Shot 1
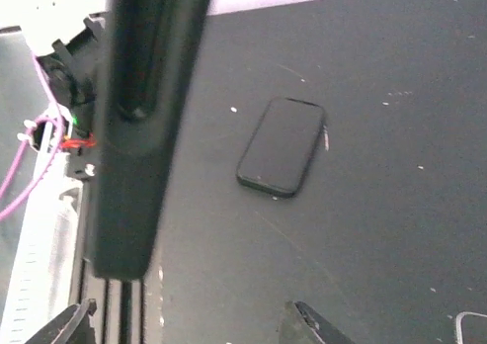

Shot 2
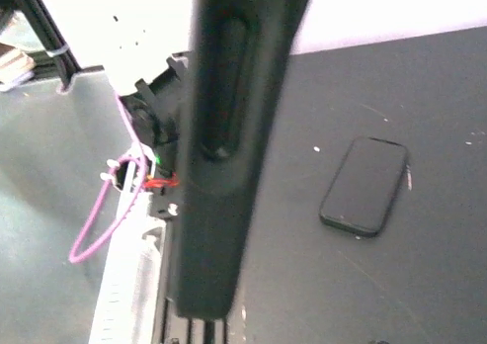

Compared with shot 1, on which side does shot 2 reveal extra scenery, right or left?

Left.

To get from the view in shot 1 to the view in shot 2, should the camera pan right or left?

Left.

